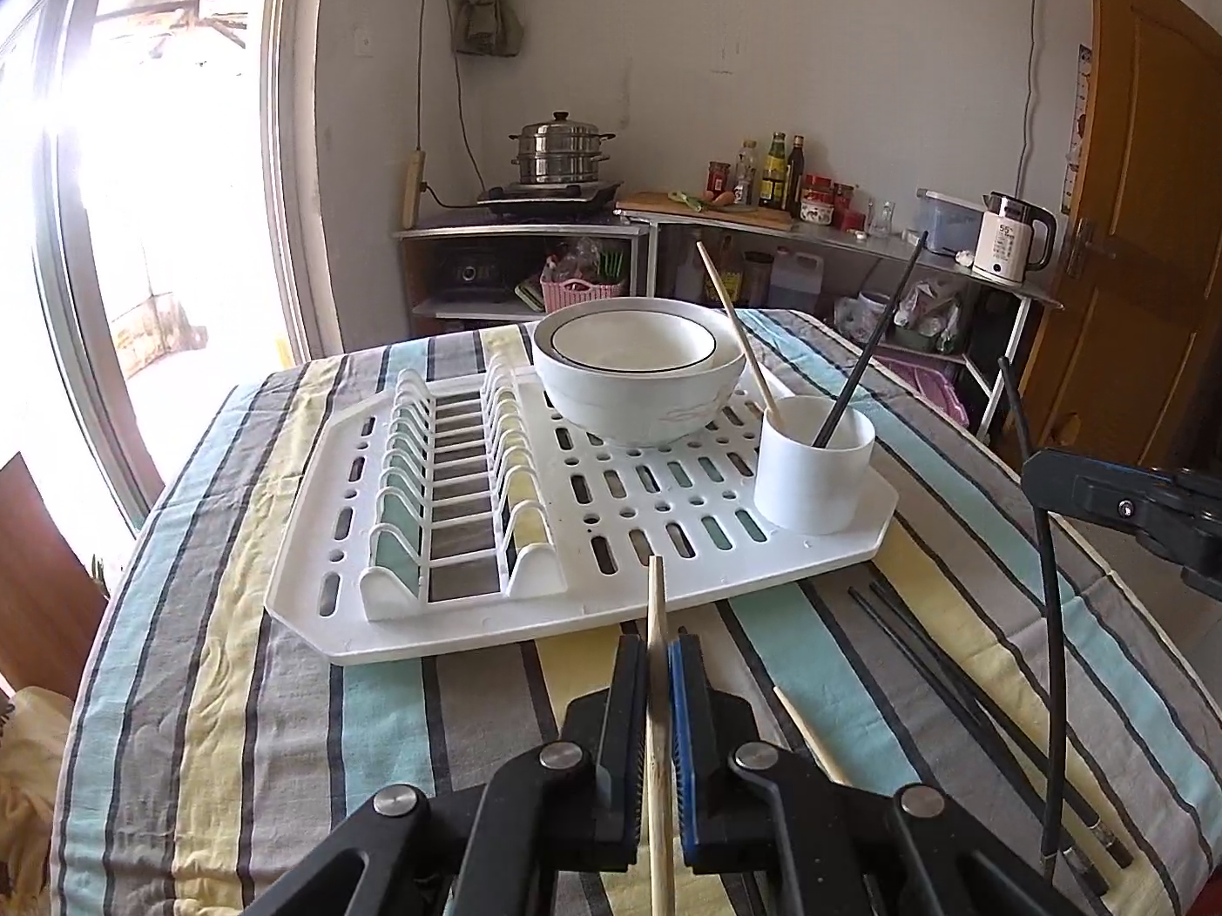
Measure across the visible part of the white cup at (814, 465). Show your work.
Actual span ~ 6.4 cm
Opposite edges: (759, 452), (864, 478)
Span in the image = sqrt((864 - 759)**2 + (478 - 452)**2) = 108 px
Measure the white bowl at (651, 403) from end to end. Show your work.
Actual span ~ 13.6 cm
Opposite edges: (538, 375), (744, 366)
Span in the image = sqrt((744 - 538)**2 + (375 - 366)**2) = 206 px
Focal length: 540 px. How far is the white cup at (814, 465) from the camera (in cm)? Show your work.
Depth = focal length * actual span / span in the image = 540 * 6.4 / 108 = 32.0 cm
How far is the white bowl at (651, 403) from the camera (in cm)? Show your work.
Depth = focal length * actual span / span in the image = 540 * 13.6 / 206 = 35.7 cm
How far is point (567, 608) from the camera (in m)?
0.264
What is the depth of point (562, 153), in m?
1.214
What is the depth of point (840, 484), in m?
0.294
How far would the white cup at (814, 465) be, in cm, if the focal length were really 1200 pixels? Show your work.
Depth = focal length * actual span / span in the image = 1200 * 6.4 / 108 = 71.1 cm
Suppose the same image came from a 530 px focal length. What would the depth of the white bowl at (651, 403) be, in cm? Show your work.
Depth = focal length * actual span / span in the image = 530 * 13.6 / 206 = 35.0 cm
